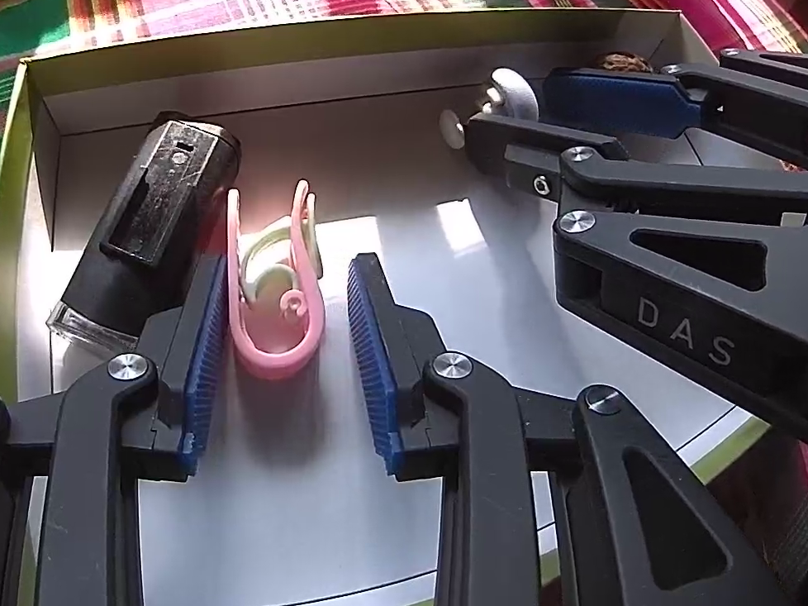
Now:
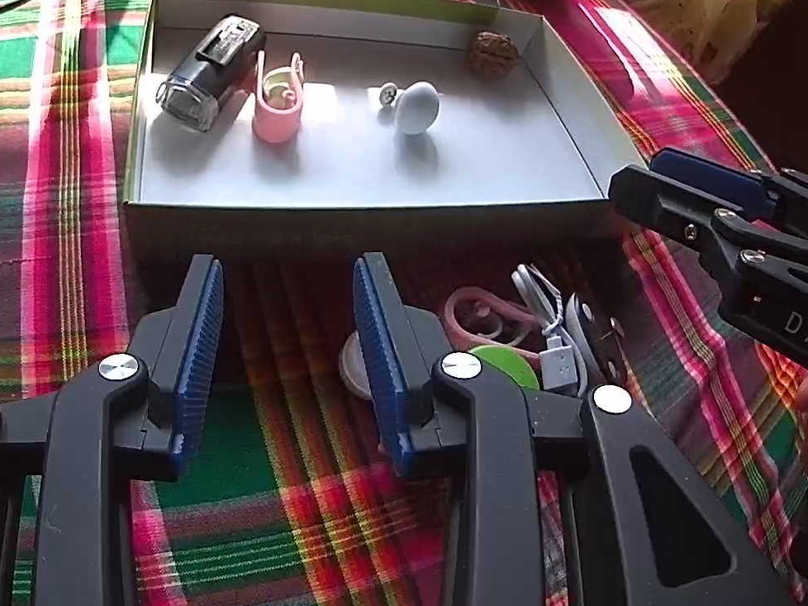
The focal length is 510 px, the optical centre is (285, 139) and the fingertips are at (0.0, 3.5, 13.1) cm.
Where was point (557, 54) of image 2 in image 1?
[701, 64]
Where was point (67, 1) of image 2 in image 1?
out of view
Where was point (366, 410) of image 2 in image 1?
out of view
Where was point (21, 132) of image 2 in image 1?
out of view
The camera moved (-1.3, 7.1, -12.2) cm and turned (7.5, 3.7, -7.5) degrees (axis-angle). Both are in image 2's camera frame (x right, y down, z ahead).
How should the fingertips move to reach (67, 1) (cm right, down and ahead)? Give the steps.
Match in image 1: out of view, so can't triangulate
Depth by eye ≈ 28.4 cm
Right of the camera ≈ -13.4 cm
Down from the camera ≈ -8.5 cm
Offset = (right, down, depth) - fingertips = (-13.4, -8.5, 28.4) - (0.0, 3.5, 13.1) = (-13.4, -12.0, 15.3) cm
Between the fingers? no
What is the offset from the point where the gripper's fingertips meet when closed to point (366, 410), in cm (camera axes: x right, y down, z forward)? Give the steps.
Match in image 1: out of view, so can't triangulate
Depth by eye ≈ 15.3 cm
Right of the camera ≈ 2.7 cm
Down from the camera ≈ 9.1 cm
Offset = (right, down, depth) - fingertips = (2.7, 9.1, 15.3) - (0.0, 3.5, 13.1) = (2.7, 5.6, 2.2) cm
Between the fingers? no
